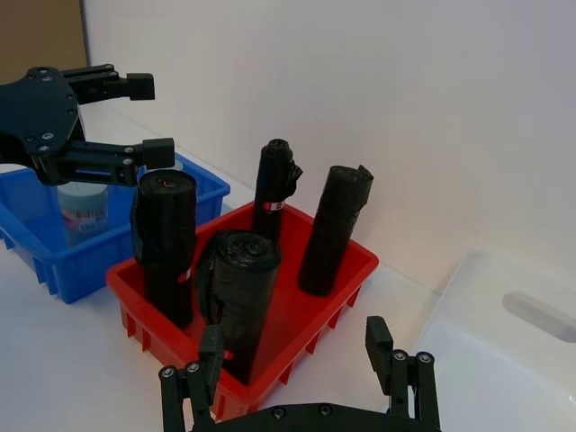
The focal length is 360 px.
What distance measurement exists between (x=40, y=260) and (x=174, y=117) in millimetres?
445

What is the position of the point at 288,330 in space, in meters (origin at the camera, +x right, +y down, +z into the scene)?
(0.003, 0.127, 0.393)

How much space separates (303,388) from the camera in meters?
0.34

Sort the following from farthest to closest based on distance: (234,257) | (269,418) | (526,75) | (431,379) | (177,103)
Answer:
(177,103) → (526,75) → (234,257) → (431,379) → (269,418)

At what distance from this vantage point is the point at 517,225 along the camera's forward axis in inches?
15.84

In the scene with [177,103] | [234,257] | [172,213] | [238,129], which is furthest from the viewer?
[177,103]

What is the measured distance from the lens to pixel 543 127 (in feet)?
1.17

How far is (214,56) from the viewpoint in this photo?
0.58 meters

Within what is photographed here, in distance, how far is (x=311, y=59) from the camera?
0.48 meters

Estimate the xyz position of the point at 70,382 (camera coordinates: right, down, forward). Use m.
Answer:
(-0.186, 0.144, 0.302)

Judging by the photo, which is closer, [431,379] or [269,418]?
[269,418]

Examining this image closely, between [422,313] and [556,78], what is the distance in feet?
0.97

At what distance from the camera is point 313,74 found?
49.0 cm

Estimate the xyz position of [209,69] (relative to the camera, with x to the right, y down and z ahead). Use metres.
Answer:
(-0.130, -0.249, 0.599)

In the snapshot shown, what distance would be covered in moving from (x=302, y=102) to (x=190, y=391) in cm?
45.5

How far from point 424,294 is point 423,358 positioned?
382 millimetres

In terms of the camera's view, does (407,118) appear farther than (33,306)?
Yes

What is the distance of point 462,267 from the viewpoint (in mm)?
388

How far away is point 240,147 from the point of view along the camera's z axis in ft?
2.04

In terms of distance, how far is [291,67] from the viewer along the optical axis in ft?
1.67

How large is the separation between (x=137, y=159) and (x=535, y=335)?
43.9 centimetres

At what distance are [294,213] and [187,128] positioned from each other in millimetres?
345

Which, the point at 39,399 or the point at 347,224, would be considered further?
the point at 347,224
